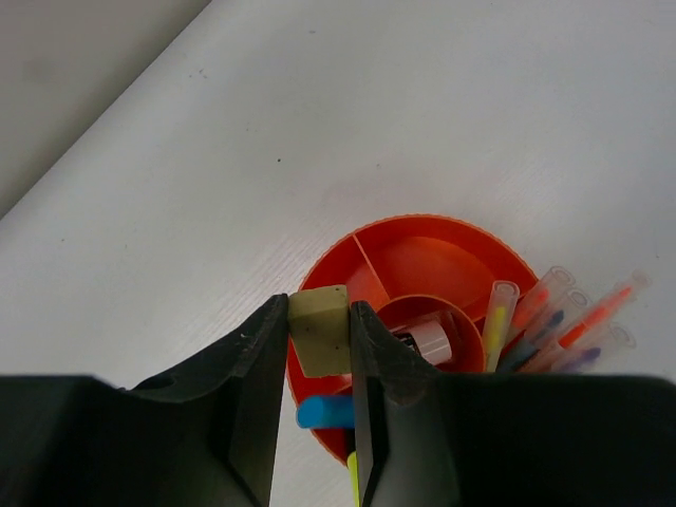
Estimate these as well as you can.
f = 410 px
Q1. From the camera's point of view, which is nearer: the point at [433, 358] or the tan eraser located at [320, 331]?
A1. The tan eraser located at [320, 331].

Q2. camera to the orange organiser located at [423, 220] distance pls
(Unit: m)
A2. 0.232 metres.

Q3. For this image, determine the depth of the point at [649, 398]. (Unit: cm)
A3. 3.3 centimetres.

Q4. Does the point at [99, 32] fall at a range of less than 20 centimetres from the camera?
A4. No.

